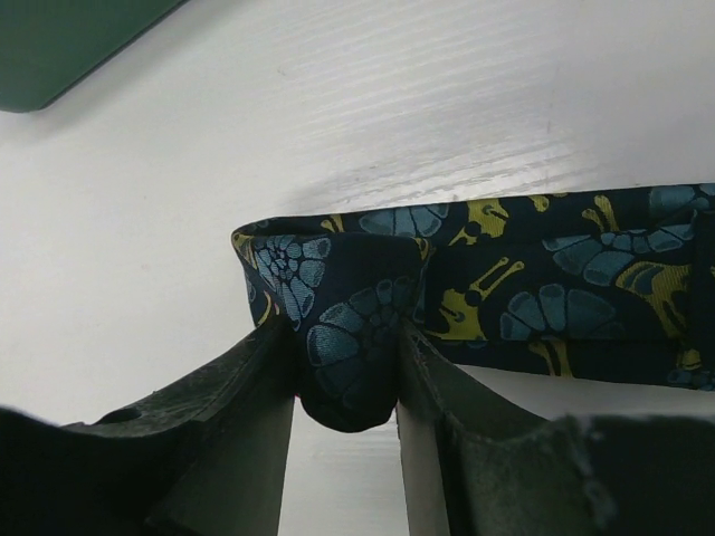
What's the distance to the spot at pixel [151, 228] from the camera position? 229 mm or so.
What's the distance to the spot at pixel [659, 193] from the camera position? 152 mm or so.
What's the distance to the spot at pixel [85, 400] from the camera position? 251 mm or so.
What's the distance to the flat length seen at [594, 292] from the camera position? 155 mm or so.
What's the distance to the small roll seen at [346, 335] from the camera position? 120 mm or so.
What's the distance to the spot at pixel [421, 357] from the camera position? 106 mm or so.
